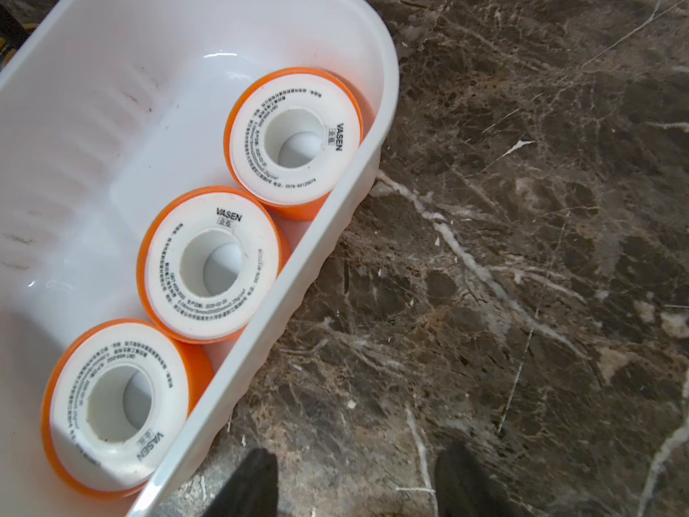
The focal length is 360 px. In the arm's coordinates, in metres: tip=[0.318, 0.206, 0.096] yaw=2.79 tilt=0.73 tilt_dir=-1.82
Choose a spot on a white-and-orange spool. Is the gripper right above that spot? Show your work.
White-and-orange spool: at (294, 130)
Spot straight below the gripper: (374, 416)
Error right in the picture: about -0.041 m
Error up in the picture: about 0.135 m
Picture right, in the arm's axes = (cos(yaw), sin(yaw)) = (cos(2.79), sin(2.79)) = (-0.939, 0.344)
Picture up, in the arm's axes = (-sin(yaw), cos(yaw)) = (-0.344, -0.939)
Move = error right * picture right + error up * picture up = -0.041 * (-0.939, 0.344) + 0.135 * (-0.344, -0.939) = (-0.008, -0.141) m
New position = tip + move = (0.318, 0.206) + (-0.008, -0.141) = (0.310, 0.065) m
Length of the move = sqrt((-0.008)^2 + (-0.141)^2) = 0.141 m
Lined up (within 0.02 m)? 0.141 >= 0.02, so no
